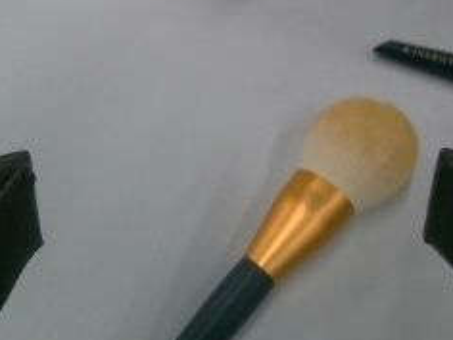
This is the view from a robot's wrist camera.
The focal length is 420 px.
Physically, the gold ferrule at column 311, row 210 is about 44 millimetres in length.
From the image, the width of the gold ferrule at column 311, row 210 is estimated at 25 millimetres.
